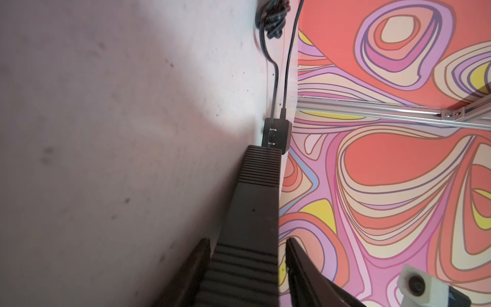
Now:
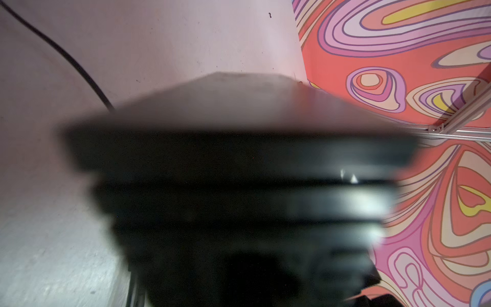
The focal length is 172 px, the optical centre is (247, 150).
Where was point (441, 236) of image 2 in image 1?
[451, 255]
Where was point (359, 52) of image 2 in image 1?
out of view
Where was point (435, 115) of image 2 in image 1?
[459, 96]
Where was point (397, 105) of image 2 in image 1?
[416, 79]
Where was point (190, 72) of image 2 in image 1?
out of view
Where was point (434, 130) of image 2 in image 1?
[449, 116]
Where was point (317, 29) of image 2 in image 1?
out of view
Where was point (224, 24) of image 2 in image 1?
out of view
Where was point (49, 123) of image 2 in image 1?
out of view
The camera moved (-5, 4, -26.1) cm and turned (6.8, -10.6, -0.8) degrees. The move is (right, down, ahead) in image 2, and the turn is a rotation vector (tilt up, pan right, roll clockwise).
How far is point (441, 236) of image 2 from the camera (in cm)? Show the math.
In image 1: (451, 255)
Lens distortion: small, but non-square pixels can throw off triangulation
Depth: about 56.5 cm
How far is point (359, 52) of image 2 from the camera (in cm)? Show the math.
In image 1: out of view, so can't triangulate
Depth: about 47.1 cm
